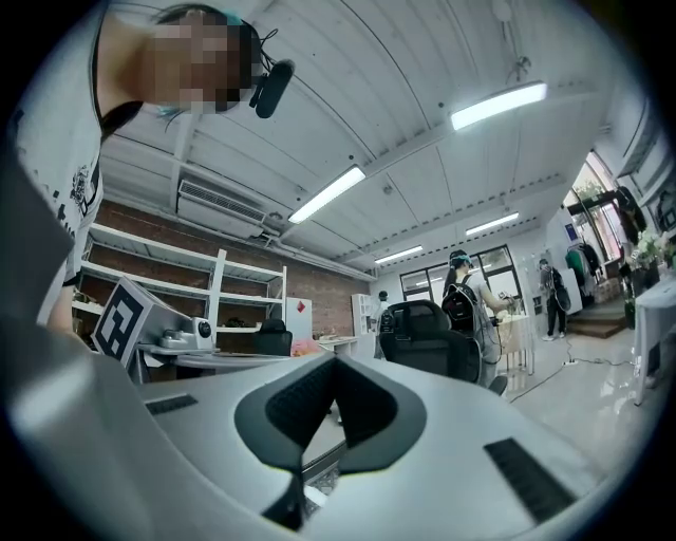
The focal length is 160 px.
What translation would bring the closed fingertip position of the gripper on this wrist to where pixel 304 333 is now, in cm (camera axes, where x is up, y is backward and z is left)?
(-98.1, -231.6, 50.8)

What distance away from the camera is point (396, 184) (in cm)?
206.2

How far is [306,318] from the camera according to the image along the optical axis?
8.321 feet

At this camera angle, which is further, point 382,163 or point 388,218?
point 388,218

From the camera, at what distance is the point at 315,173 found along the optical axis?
71.85 inches

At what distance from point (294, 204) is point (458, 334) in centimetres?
246.8

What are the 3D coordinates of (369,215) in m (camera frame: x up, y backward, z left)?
(0.953, -2.717, -0.570)

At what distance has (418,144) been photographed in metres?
1.284

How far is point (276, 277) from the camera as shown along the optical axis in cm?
253.0

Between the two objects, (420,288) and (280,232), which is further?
(420,288)

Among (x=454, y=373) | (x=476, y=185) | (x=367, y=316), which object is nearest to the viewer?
(x=454, y=373)

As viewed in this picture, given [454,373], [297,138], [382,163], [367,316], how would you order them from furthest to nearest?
[367,316], [382,163], [297,138], [454,373]

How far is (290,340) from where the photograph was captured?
195.0 centimetres

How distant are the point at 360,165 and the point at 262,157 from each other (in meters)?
1.165

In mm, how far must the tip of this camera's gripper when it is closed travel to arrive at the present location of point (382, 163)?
1968

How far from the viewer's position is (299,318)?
2426 millimetres

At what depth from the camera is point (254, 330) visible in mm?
1827

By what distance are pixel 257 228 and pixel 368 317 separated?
11.845 feet

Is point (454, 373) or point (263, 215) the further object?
point (263, 215)

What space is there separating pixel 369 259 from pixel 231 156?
386.9 centimetres

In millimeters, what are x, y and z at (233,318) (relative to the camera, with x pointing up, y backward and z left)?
(-665, -1865, 1373)

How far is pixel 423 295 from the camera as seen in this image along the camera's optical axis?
14.322 feet

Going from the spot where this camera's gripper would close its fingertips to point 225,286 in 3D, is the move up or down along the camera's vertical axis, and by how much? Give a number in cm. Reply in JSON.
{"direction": "down", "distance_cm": 22.9}

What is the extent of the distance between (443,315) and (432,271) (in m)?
4.423

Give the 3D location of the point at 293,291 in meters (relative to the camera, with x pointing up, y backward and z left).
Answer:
(-0.453, -3.150, 0.889)

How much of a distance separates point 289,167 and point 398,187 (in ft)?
5.044

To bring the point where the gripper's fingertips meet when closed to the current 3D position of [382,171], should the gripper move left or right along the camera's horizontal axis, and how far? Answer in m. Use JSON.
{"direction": "right", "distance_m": 0.514}
